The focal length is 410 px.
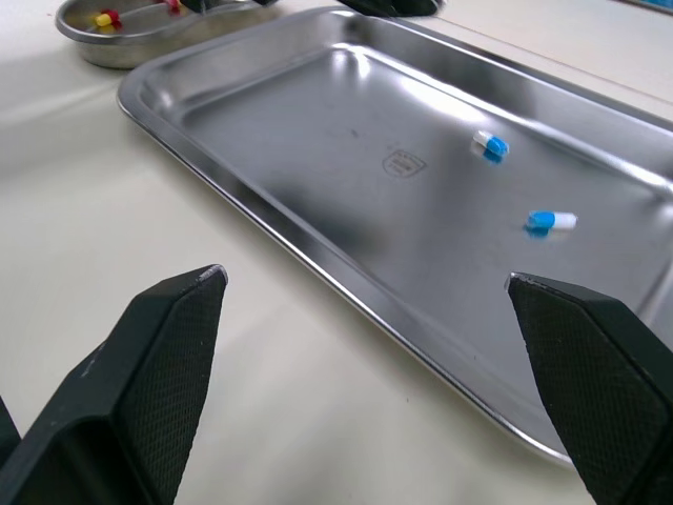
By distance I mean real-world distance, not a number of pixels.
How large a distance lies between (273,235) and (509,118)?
0.188 m

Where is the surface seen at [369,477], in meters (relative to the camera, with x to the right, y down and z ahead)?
(0.011, 0.068, 0.124)

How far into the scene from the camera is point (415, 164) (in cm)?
22.8

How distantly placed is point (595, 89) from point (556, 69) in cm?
3.4

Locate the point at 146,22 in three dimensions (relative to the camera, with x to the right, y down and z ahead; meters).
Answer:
(-0.157, -0.195, 0.339)

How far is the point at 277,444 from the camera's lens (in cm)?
12.9

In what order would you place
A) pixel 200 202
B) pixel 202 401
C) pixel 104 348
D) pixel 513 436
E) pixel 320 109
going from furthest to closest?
1. pixel 320 109
2. pixel 200 202
3. pixel 513 436
4. pixel 202 401
5. pixel 104 348

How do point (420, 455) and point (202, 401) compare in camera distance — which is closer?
point (202, 401)

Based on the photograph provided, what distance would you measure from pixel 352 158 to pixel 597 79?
0.222 metres

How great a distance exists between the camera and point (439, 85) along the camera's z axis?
0.288 metres

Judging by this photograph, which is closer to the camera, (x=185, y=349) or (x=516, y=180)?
(x=185, y=349)

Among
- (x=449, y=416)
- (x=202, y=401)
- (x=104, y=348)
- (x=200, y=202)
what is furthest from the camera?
(x=200, y=202)

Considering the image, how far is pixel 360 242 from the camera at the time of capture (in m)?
0.186

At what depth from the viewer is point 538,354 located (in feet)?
0.286

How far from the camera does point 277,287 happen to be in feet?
0.553

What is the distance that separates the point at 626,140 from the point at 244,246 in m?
0.220

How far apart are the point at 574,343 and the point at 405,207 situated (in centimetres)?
13.6

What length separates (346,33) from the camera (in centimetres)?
31.1

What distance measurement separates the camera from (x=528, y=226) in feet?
0.650

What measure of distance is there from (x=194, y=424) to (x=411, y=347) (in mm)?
75

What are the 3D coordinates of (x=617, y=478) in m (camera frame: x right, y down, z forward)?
(0.045, 0.035, 0.064)

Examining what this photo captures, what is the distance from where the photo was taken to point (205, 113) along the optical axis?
25.1 centimetres

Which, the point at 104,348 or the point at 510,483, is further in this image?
the point at 510,483
